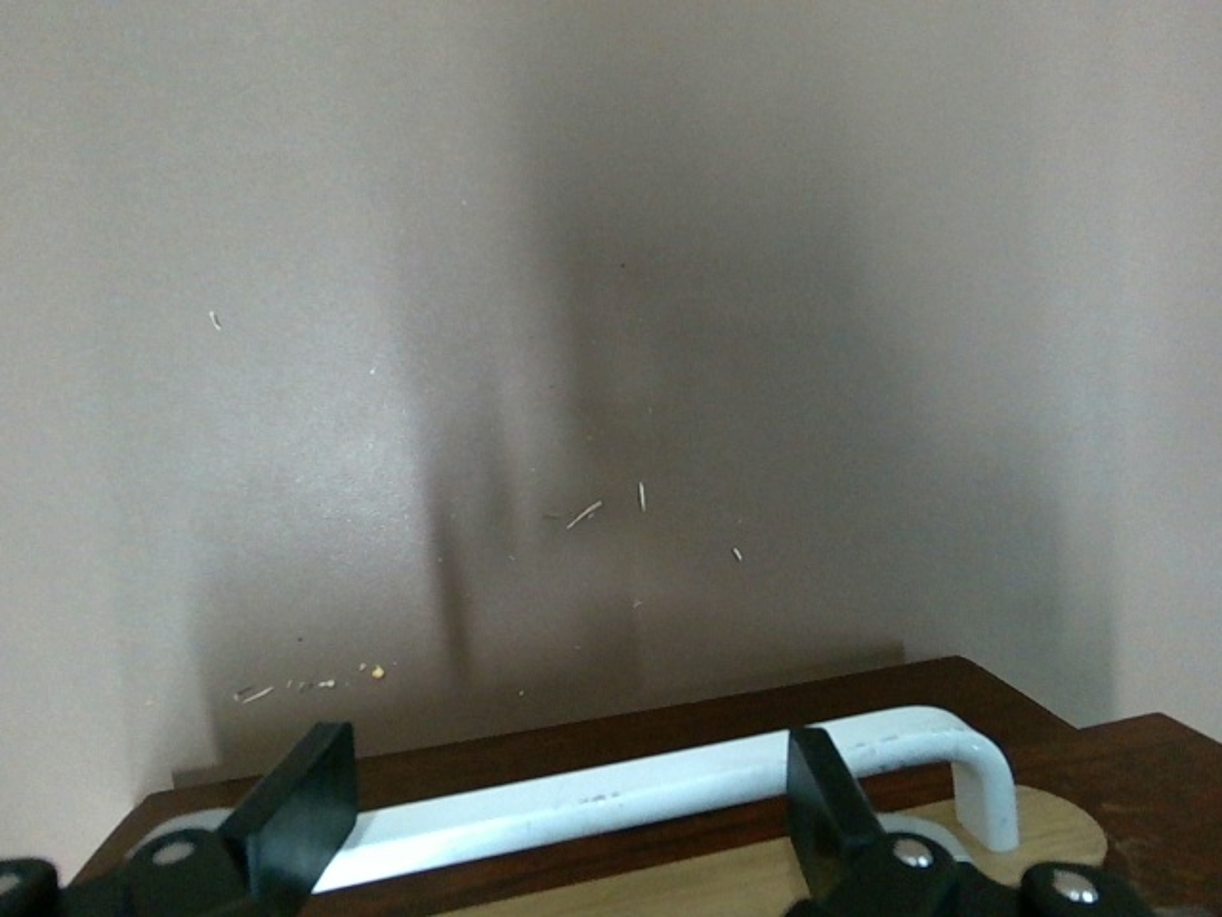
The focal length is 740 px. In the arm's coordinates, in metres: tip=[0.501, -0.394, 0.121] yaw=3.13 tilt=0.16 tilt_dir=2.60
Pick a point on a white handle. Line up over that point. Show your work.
White handle: pixel (671, 795)
Spot straight below the gripper: (543, 568)
Offset right in the image ≈ 0.021 m
Offset up in the image ≈ -0.008 m
Image right, in the arm's axes = (cos(yaw), sin(yaw)) = (cos(3.13), sin(3.13)) = (-1.000, 0.012)
Image up, in the arm's axes = (-sin(yaw), cos(yaw)) = (-0.012, -1.000)
Move = offset right × image right + offset up × image up = 0.021 × (-1.000, 0.012) + (-0.008) × (-0.012, -1.000) = (-0.021, 0.008) m
New position = tip + move = (0.501, -0.394) + (-0.021, 0.008) = (0.480, -0.386) m
Length of the move = √((-0.021)² + 0.008²) = 0.022 m
Lined up already (within 0.02 m)? 0.022 ≥ 0.02, so no
